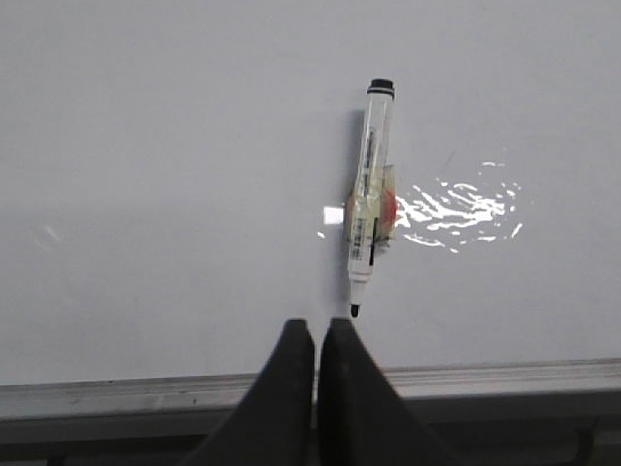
Which is more close to camera, the point at (434,300) or the point at (331,438)? Answer in a sentence.
Answer: Between the point at (434,300) and the point at (331,438), the one closer to the camera is the point at (331,438).
How far is it from the point at (101,354) over to the point at (434,300)? Answer in a sentence.
Answer: The segment joining the point at (101,354) and the point at (434,300) has a length of 19.6 centimeters.
Report the depth value at the point at (13,422). Answer in a sentence.
Answer: The estimated depth of the point at (13,422) from the camera is 32.6 centimeters.
What is the Euclidean distance between the point at (331,438) and the point at (375,59)? Answer in a sentence.
Answer: Between the point at (331,438) and the point at (375,59), the distance is 28.3 centimeters.
